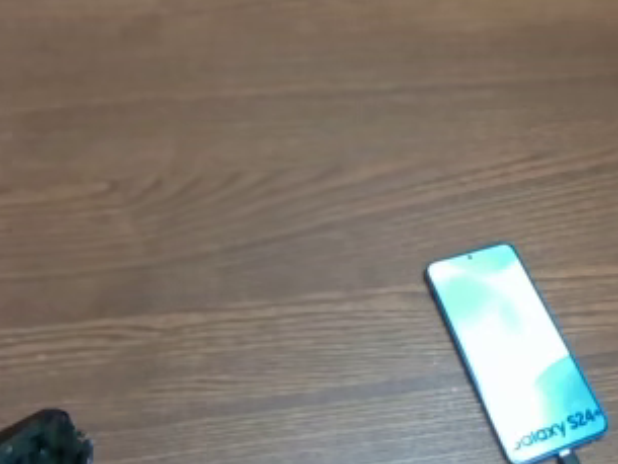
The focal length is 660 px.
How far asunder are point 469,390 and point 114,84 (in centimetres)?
40.5

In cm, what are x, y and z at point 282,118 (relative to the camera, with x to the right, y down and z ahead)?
(-2.2, -10.1, 58.9)

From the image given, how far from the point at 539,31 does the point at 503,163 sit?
20.0 centimetres

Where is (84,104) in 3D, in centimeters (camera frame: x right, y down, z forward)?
(-19.1, -11.0, 59.5)

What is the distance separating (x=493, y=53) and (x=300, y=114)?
0.705 feet

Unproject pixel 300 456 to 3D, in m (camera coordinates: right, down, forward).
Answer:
(-0.004, 0.142, 0.423)

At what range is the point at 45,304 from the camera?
0.486m

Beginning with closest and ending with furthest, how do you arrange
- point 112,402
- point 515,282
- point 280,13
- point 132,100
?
point 112,402 < point 515,282 < point 132,100 < point 280,13

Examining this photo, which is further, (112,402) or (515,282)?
(515,282)

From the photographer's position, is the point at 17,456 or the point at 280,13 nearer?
the point at 17,456

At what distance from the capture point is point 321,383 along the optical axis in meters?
0.450

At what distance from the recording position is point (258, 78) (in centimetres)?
61.8

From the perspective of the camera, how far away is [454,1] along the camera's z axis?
694 mm

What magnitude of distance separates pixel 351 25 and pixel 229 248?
0.951 ft

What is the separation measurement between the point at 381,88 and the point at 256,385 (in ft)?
1.007

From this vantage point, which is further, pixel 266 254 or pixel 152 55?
pixel 152 55

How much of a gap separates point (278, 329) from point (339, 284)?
0.186 feet

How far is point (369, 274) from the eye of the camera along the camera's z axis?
499 mm

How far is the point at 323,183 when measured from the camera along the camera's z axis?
549 mm

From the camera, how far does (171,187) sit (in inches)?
21.45

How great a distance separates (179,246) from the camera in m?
0.513

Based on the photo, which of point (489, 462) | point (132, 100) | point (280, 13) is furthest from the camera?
point (280, 13)

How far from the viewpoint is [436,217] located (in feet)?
1.735
